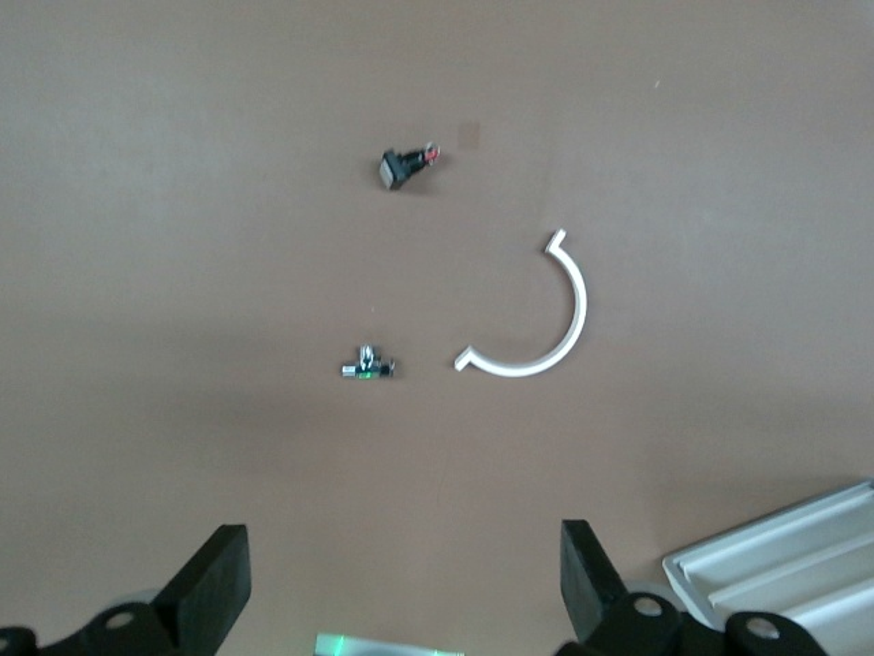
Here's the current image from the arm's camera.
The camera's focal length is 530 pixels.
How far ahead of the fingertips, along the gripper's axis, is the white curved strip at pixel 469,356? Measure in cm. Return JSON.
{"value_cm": 44.6}
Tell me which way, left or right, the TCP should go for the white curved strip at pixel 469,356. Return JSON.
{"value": "right"}
